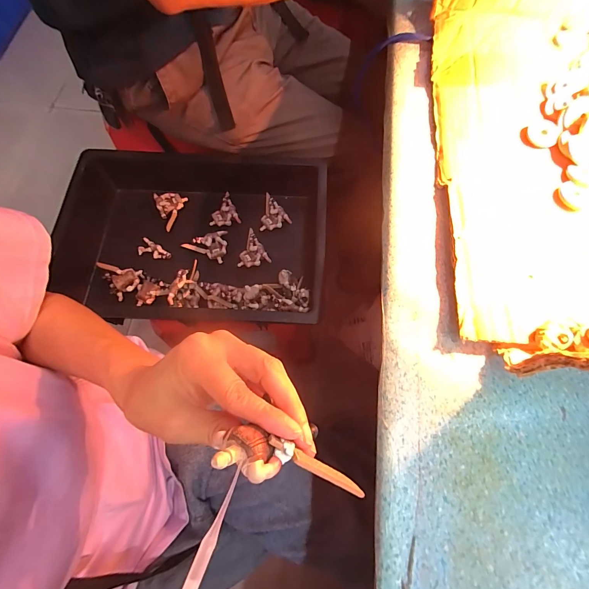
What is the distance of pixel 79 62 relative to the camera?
525 mm

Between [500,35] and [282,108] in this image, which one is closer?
[500,35]

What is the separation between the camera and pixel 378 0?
2.469ft

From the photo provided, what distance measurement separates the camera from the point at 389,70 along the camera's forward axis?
0.33 m

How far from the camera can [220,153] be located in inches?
23.81

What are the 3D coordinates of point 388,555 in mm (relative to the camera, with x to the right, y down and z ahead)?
(60, 163, 190)

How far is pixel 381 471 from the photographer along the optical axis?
206mm

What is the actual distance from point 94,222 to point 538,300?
2.313ft

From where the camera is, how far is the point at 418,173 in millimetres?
278

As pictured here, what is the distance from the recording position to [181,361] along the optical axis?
179mm

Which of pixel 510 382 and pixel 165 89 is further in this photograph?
pixel 165 89

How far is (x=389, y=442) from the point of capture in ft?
0.69

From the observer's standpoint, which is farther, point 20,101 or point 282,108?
point 20,101

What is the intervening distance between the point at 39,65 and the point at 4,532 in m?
1.95

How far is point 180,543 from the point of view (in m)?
0.36

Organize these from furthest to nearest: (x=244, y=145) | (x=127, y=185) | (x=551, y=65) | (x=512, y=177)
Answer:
(x=127, y=185), (x=244, y=145), (x=551, y=65), (x=512, y=177)

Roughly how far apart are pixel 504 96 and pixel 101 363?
0.43 m

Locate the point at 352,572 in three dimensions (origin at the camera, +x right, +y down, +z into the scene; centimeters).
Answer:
(6.3, 29.3, 32.3)

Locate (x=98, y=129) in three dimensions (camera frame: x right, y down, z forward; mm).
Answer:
(-900, -766, 1488)

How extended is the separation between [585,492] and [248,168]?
0.61 m

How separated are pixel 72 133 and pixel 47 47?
0.34 metres

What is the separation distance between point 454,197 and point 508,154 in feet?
0.22

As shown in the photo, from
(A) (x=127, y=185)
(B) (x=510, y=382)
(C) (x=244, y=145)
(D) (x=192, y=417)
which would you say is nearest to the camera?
(D) (x=192, y=417)
